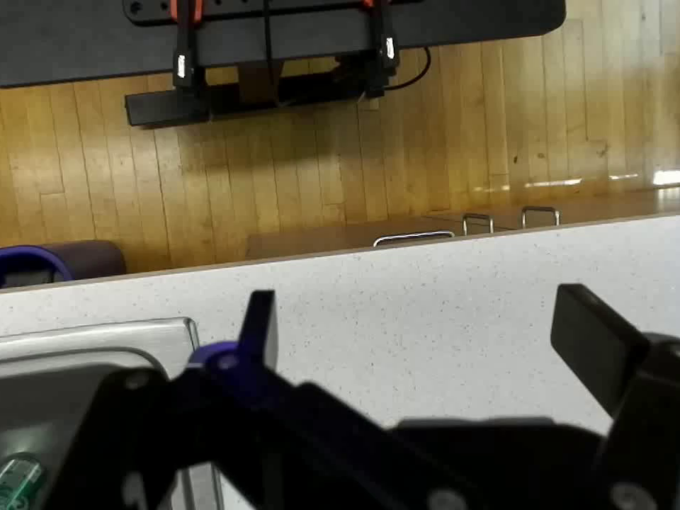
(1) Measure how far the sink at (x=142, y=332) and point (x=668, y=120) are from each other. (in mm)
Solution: 1563 mm.
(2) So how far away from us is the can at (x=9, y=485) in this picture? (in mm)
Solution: 563 mm.
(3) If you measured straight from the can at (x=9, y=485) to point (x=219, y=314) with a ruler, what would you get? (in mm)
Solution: 326 mm.
